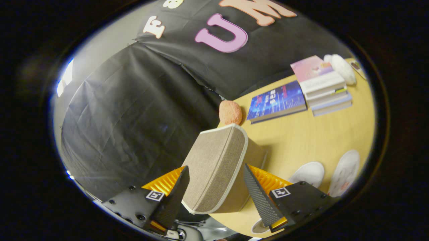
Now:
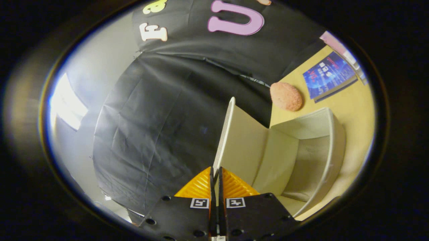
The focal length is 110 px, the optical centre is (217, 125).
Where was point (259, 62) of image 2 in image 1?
[224, 78]
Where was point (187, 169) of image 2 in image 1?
[134, 157]
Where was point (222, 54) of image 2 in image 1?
[196, 63]
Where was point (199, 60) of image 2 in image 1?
[176, 64]
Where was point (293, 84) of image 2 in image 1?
[242, 104]
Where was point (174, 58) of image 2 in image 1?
[157, 56]
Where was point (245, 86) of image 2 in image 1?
[205, 97]
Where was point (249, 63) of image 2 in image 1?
[215, 78]
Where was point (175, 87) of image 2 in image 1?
[146, 82]
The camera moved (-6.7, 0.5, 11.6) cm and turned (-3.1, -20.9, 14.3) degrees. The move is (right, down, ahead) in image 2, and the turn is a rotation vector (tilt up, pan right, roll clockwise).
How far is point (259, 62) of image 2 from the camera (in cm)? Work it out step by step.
In image 1: (224, 78)
Lens distortion: too large to triangulate
Depth ≈ 58.5 cm
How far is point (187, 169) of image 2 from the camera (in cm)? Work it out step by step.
In image 1: (134, 157)
Lens distortion: too large to triangulate
Depth ≈ 58.6 cm
